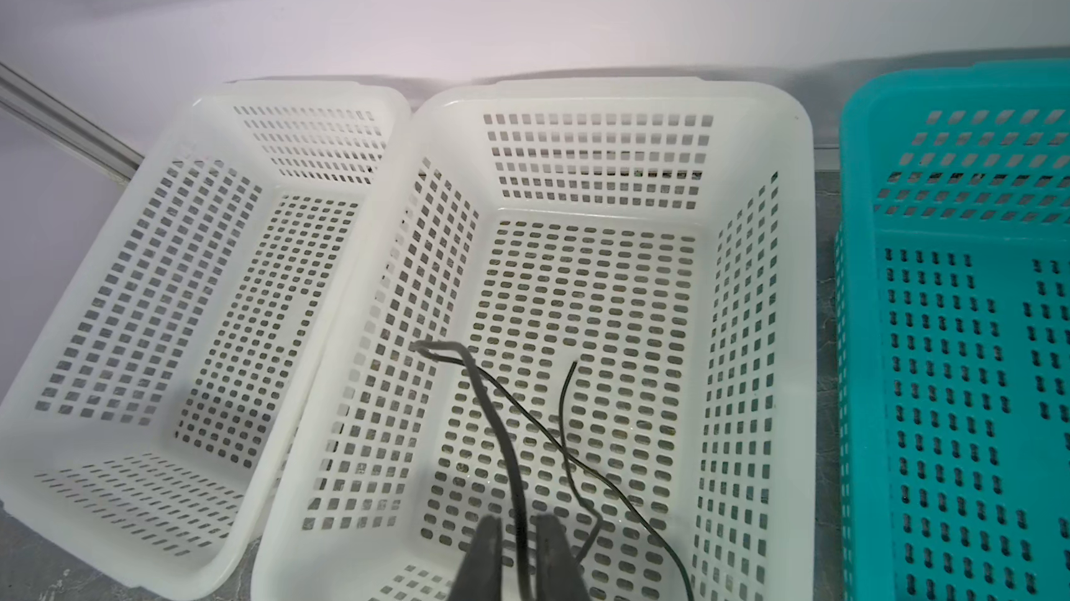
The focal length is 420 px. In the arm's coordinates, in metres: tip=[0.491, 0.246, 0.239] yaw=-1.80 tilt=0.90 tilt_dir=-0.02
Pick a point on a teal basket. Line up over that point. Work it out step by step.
Teal basket: at (972, 238)
Going straight down, the gripper lands at: (512, 538)
Error right in the picture: about 0.271 m
Error up in the picture: about 0.157 m
Picture right, in the arm's axes = (cos(yaw), sin(yaw)) = (cos(-1.80), sin(-1.80)) = (-0.227, -0.974)
Picture up, in the arm's axes = (-sin(yaw), cos(yaw)) = (0.974, -0.227)
Move = error right * picture right + error up * picture up = 0.271 * (-0.227, -0.974) + 0.157 * (0.974, -0.227) = (0.091, -0.300) m
Target = tip + move = (0.491, 0.246) + (0.091, -0.300) = (0.582, -0.054) m
Distance to move = sqrt(0.091^2 + (-0.300)^2) = 0.313 m
Lined up already (within 0.02 m)? 0.313 >= 0.02, so no
